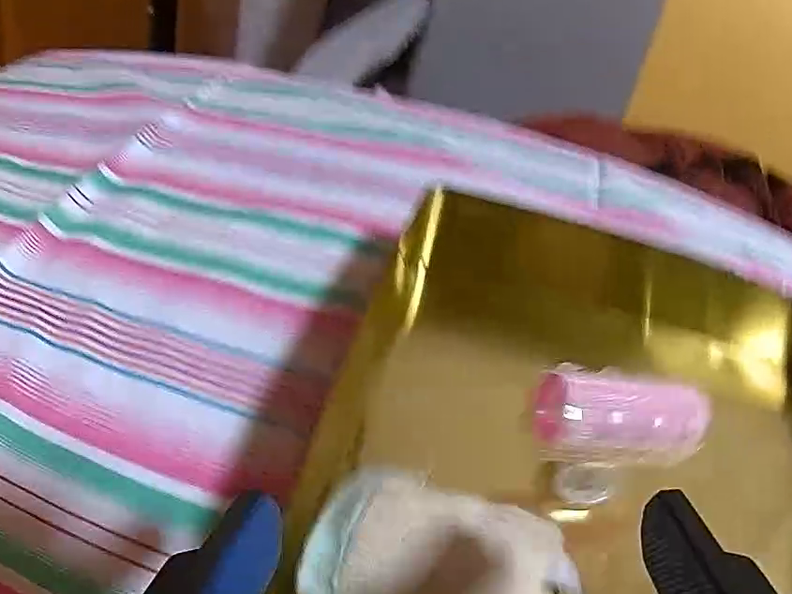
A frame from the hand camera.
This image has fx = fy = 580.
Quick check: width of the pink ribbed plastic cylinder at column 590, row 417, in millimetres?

32 millimetres

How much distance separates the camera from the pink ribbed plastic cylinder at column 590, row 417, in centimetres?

19.3 centimetres

